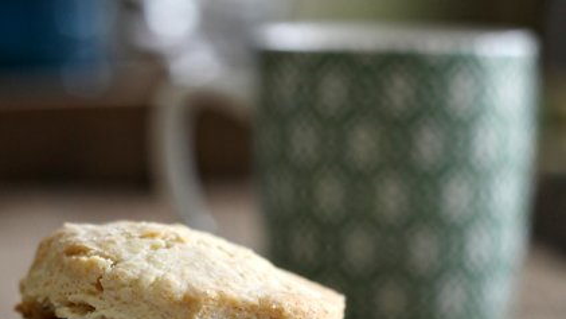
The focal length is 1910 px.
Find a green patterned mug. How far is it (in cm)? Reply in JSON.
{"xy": [385, 171], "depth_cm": 60.8}
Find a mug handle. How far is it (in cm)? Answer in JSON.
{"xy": [182, 140], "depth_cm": 72.0}
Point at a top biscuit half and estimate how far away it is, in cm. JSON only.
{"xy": [183, 294], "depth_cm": 39.5}
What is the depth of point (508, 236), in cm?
62.3
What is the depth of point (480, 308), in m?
0.620
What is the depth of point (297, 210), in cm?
62.6
